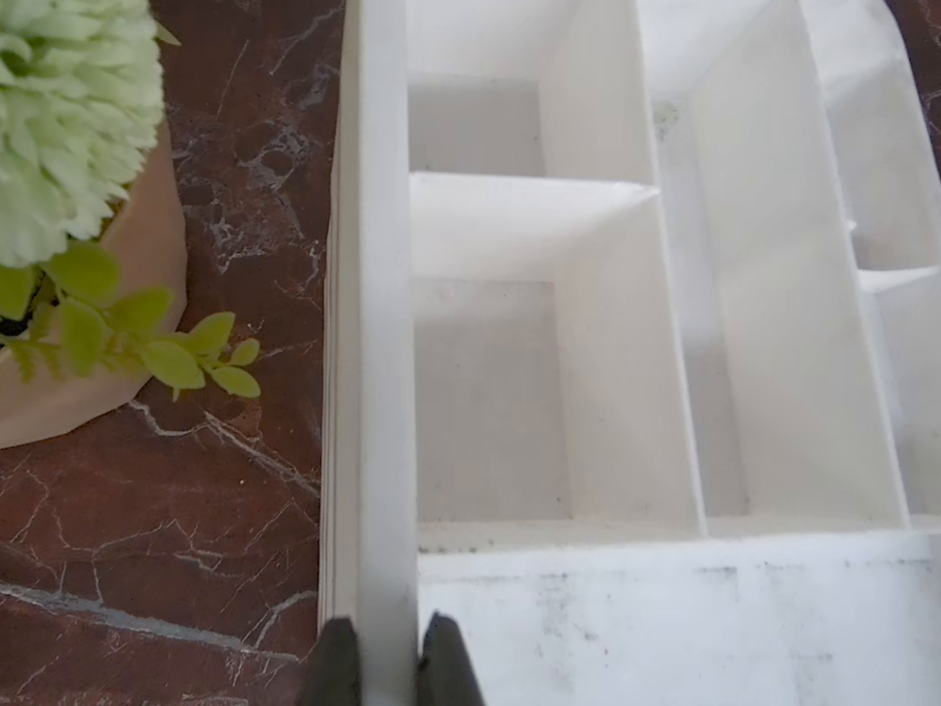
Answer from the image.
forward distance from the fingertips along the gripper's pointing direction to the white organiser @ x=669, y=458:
0.041 m
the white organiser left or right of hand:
right
